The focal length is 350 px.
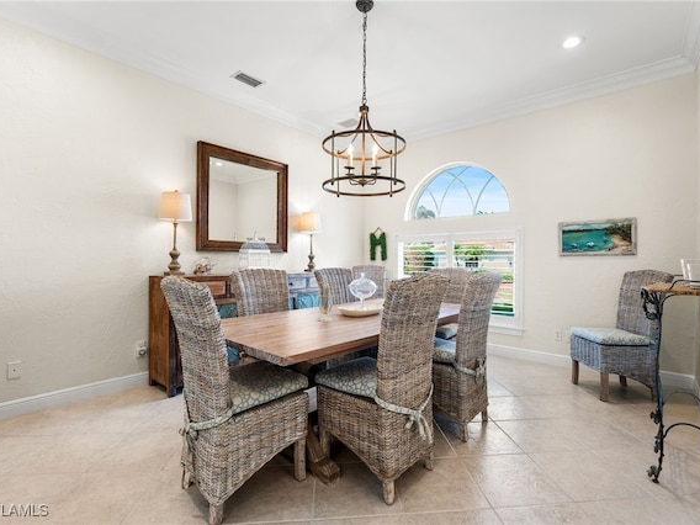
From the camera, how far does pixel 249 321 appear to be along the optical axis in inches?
90.4

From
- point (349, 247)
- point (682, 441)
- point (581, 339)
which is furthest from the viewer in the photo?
point (349, 247)

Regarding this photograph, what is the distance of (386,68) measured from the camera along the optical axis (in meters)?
3.19

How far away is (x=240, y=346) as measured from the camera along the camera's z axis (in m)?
1.68

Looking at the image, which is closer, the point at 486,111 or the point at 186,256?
the point at 186,256

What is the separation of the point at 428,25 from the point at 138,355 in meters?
3.64

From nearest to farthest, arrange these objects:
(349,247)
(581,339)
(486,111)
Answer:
(581,339) → (486,111) → (349,247)

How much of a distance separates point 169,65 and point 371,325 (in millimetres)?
2995

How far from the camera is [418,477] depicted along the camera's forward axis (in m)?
1.79

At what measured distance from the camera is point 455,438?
219 centimetres

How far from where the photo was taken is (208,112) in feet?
11.7

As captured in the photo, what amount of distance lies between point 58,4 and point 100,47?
40cm

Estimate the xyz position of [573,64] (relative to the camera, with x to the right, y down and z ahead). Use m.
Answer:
(2.04, -1.80, 3.09)

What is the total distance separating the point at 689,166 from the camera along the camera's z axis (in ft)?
9.74

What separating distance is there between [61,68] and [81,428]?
2.66 metres

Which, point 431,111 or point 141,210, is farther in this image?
point 431,111

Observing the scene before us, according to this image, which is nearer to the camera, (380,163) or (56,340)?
(56,340)

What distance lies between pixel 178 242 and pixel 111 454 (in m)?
1.88

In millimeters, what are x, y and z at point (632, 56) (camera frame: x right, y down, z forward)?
(2456, -1790, 2936)

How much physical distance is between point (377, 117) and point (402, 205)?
1269 mm

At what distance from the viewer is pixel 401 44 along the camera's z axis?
2.85 metres

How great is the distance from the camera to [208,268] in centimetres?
342

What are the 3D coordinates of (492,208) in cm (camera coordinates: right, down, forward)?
(176, -66, 420)
